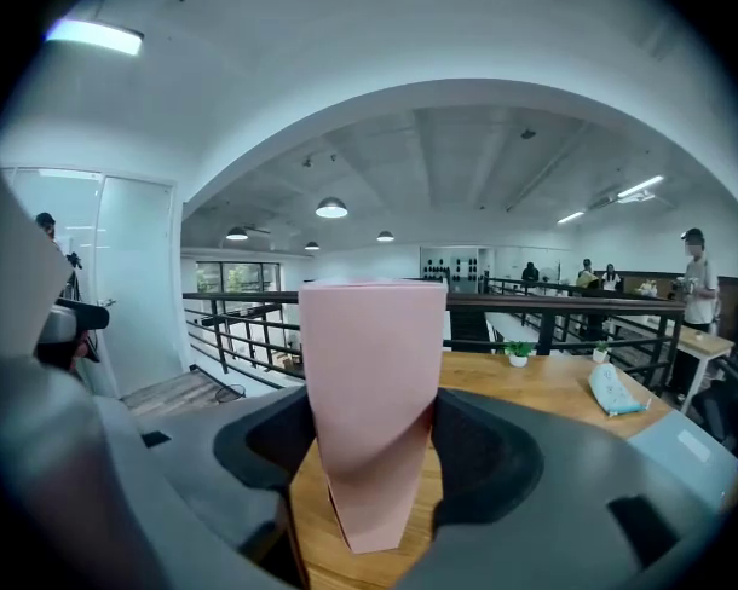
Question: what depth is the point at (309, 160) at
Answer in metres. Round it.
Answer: Around 2.4 metres.

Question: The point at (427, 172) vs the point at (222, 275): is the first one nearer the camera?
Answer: Yep.

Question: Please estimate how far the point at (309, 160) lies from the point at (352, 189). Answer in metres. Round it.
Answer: Around 2.2 metres.

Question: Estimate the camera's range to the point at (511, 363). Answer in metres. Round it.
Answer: Around 0.5 metres.

